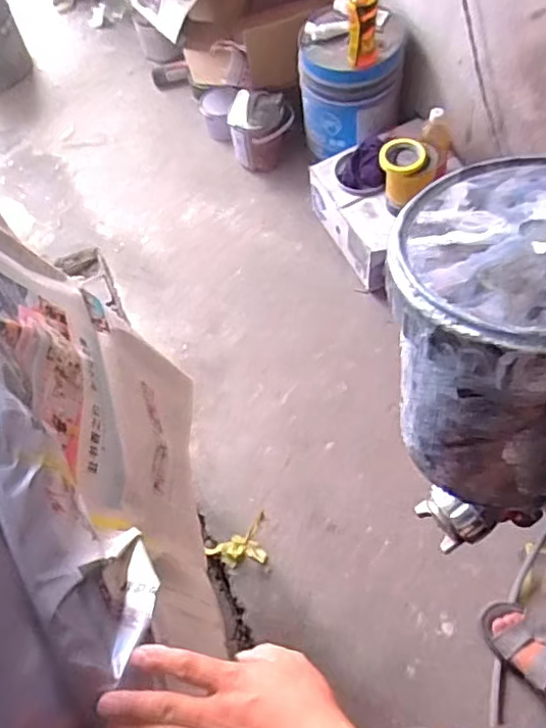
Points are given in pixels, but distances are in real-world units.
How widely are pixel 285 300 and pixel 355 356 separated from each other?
0.241 metres

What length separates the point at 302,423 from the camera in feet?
4.623

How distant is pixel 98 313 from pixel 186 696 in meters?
0.554

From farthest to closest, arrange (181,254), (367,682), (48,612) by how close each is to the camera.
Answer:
(181,254)
(367,682)
(48,612)

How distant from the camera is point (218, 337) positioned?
154.1cm

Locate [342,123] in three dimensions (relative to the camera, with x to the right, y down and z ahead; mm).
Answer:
(184, -638, 1605)

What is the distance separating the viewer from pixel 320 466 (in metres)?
1.358

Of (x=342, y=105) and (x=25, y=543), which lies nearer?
(x=25, y=543)

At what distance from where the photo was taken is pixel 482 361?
0.604 feet

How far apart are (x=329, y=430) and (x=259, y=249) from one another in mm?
571

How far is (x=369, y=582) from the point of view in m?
1.231

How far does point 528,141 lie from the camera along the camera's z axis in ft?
4.182

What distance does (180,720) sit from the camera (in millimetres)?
409

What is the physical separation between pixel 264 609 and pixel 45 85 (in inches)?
76.54

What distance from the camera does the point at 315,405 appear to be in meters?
1.429

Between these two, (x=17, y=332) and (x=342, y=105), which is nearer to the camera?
(x=17, y=332)

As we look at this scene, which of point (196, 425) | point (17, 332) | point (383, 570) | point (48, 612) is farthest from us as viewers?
point (196, 425)

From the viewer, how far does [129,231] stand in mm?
1757

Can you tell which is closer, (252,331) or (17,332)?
(17,332)

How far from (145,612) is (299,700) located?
5.92 inches

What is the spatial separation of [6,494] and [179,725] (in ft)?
0.668

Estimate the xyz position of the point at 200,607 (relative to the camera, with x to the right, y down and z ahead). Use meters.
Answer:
(-0.103, 0.345, 0.850)

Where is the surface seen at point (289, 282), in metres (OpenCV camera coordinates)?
(0.043, -0.217, 1.601)
